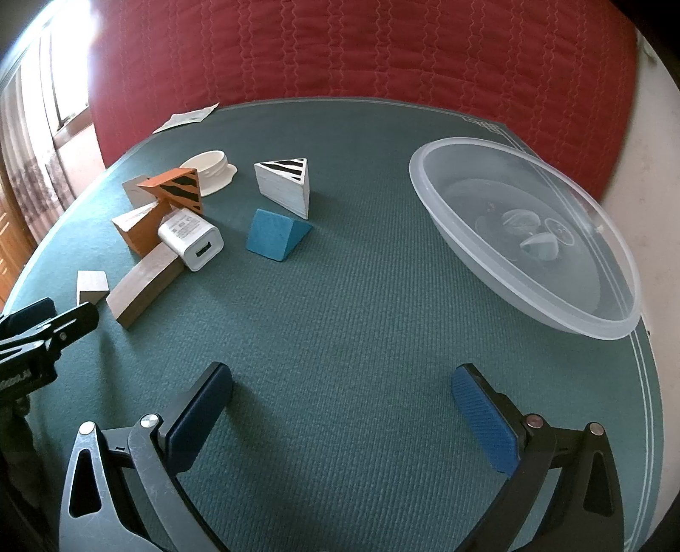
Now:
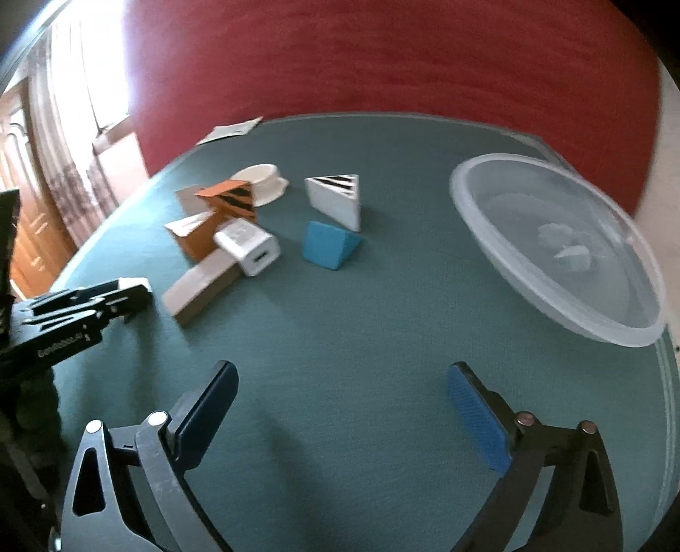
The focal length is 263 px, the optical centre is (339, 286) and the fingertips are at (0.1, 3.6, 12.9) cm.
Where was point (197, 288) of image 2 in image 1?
[139, 286]
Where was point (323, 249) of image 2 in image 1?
[268, 239]
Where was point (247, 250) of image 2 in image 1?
[189, 243]
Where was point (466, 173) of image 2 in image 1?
[426, 157]
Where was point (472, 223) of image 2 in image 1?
[433, 210]
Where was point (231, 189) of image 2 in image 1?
[175, 178]
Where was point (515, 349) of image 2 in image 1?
[489, 344]
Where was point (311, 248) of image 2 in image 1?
[256, 238]
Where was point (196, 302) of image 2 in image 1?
[139, 302]
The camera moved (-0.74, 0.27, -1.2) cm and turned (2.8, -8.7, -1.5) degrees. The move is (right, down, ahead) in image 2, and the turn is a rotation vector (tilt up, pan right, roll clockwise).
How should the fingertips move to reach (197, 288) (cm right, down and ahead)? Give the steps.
In image 1: (139, 286)
Lens distortion: too large to triangulate
Depth by eye ≈ 15.4 cm
Right of the camera ≈ -9.4 cm
Down from the camera ≈ 0.1 cm
Offset = (right, down, depth) - fingertips = (-9.4, 0.1, 15.4) - (0.1, 3.6, 12.9) = (-9.5, -3.5, 2.5) cm
Would closing now pinch that exact spot? no
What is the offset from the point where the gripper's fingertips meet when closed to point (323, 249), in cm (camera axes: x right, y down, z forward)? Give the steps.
In image 1: (268, 239)
Lens distortion: too large to triangulate
Depth by eye ≈ 16.7 cm
Right of the camera = (x - centre x) × depth / focal length = (323 - 339) × 16.7 / 263 = -1.0 cm
Down from the camera = (y - centre y) × depth / focal length = (249 - 286) × 16.7 / 263 = -2.3 cm
Offset = (right, down, depth) - fingertips = (-1.0, -2.3, 16.7) - (0.1, 3.6, 12.9) = (-1.1, -5.9, 3.8) cm
Would closing now pinch that exact spot? no
